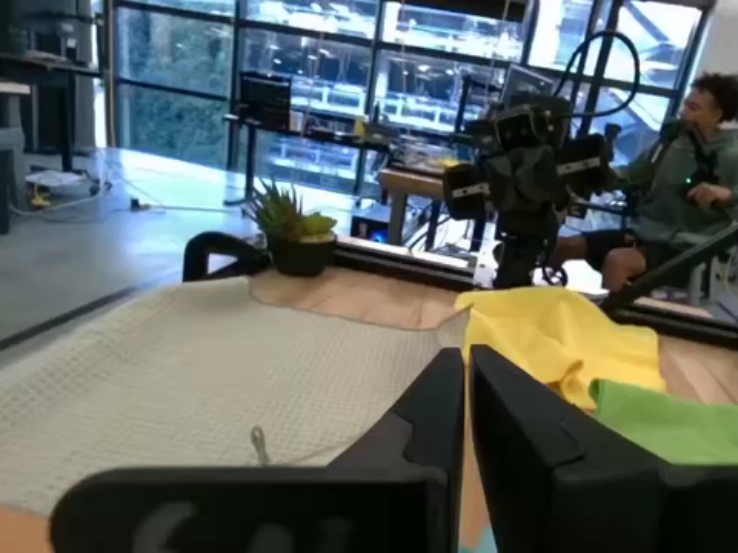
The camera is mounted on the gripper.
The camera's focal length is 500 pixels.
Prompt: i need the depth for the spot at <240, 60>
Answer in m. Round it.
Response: About 4.36 m from the camera.

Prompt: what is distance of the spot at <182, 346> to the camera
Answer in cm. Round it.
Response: Close to 49 cm.

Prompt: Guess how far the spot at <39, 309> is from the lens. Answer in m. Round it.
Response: It's roughly 2.30 m from the lens.

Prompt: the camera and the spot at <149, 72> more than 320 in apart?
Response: No.

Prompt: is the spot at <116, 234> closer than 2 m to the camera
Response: No.

